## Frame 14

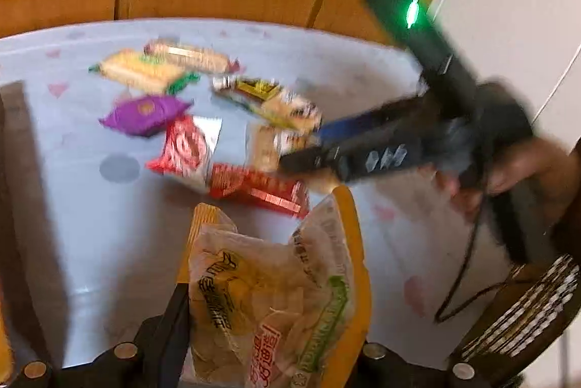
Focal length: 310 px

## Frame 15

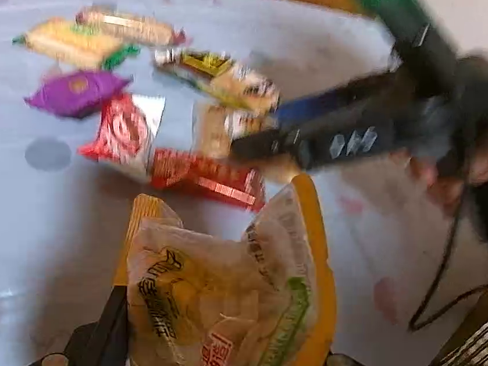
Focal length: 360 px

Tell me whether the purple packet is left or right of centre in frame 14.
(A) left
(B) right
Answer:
A
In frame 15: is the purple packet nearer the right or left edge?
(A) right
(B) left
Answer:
B
